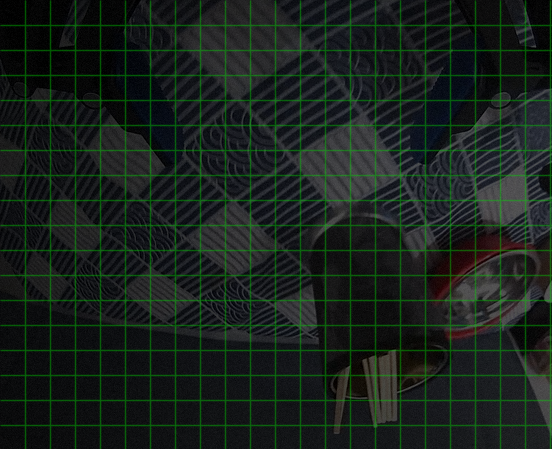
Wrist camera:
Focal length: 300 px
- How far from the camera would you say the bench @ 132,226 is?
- 308 millimeters
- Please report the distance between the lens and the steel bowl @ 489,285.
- 334 millimeters
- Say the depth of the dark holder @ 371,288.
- 209 millimeters
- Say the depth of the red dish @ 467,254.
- 280 millimeters
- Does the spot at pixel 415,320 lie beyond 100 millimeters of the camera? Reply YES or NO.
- YES
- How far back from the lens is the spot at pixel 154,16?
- 183 millimeters
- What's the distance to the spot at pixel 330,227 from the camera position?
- 292 millimeters
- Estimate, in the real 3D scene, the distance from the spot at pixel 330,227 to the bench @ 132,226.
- 218 millimeters
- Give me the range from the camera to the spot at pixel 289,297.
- 375 millimeters
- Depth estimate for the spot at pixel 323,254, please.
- 275 millimeters
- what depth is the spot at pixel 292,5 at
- 184 millimeters
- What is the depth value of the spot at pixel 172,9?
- 182 millimeters
